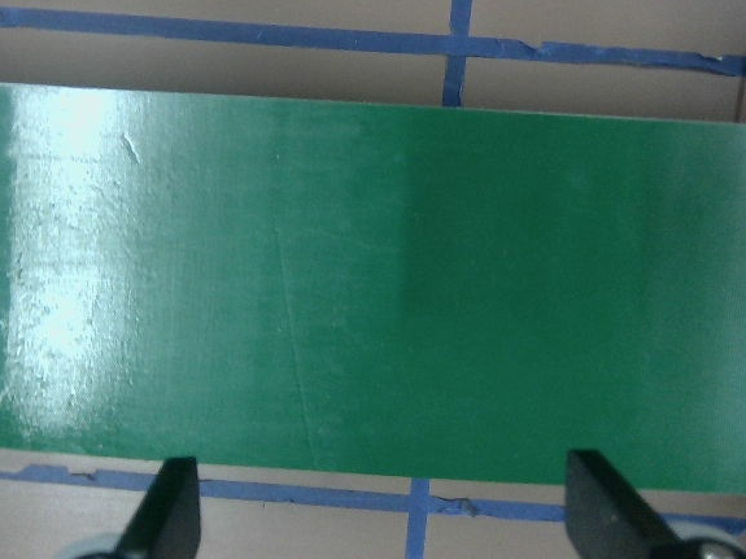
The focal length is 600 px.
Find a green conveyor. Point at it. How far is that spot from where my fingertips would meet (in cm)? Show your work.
Where the fingertips would meet: pixel (377, 464), depth ≈ 16.0 cm
Green conveyor: pixel (370, 275), depth ≈ 24.6 cm
Forward = object depth − fingertip depth = 24.6 − 16.0 = 8.6 cm
Right of the fingertips ≈ 0.3 cm
Down from the fingertips ≈ -4.6 cm
Total distance = √(forward² + right² + down²) = √(8.6² + 0.3² + (-4.6)²) = 9.8 cm
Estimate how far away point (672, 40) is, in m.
0.30
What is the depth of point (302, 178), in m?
0.24
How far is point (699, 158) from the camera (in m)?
0.24
